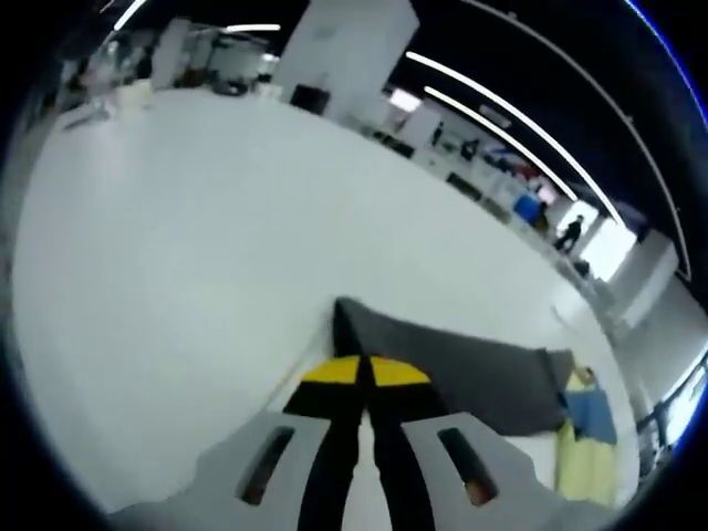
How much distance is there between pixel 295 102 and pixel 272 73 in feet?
2.77

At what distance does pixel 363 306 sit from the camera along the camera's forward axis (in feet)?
0.62

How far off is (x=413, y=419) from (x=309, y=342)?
100mm

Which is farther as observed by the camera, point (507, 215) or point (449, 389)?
point (507, 215)

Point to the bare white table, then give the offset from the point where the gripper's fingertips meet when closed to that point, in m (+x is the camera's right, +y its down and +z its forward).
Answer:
(188, 232), offset (-0.149, -0.073, 0.038)

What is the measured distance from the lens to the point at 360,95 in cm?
231.2

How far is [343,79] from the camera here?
1.95 metres

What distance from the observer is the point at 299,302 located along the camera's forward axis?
6.64 inches

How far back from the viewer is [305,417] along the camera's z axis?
6.2cm

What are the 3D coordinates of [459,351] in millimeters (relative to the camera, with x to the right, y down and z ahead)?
(91, 87, 197)

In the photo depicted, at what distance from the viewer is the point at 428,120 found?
1.95 meters

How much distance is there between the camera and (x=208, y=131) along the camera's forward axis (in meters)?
0.35

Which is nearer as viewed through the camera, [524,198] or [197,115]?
[197,115]

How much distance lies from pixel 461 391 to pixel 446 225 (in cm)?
37.3

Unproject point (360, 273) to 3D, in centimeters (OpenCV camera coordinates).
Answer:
(-0.3, 1.4, 22.6)

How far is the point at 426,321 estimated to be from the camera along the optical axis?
215 mm

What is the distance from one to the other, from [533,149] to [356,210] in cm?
720.2

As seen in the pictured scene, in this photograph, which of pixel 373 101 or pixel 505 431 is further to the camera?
pixel 373 101
